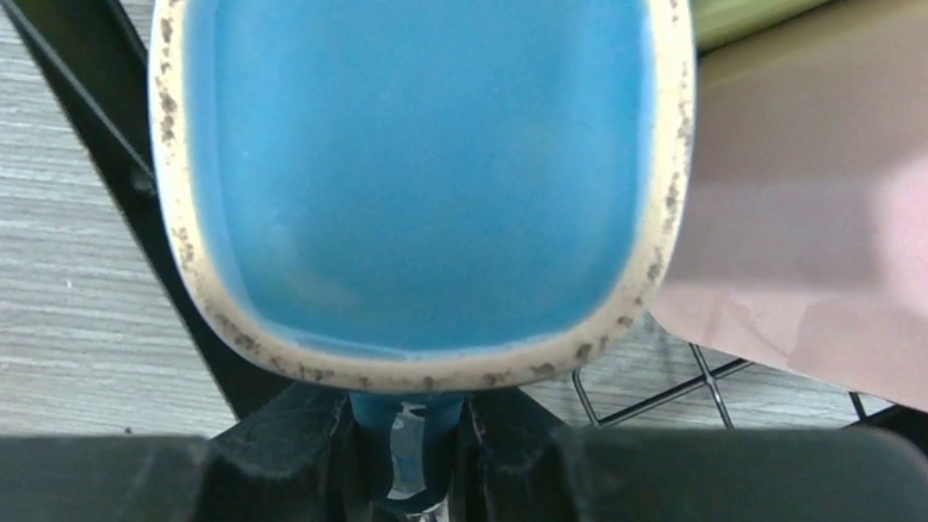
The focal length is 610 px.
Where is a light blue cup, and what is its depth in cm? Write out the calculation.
Pixel: (422, 77)
Opposite edges: (159, 176), (686, 176)
Size in pixels = 686 - 159 = 527 px
Physical size ≈ 6.5 cm
Distance = focal length * physical size / size in pixels = 610 * 6.5 / 527 = 7.5 cm
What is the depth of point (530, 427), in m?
0.083
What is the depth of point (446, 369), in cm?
7.6
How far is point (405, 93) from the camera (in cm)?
7.3
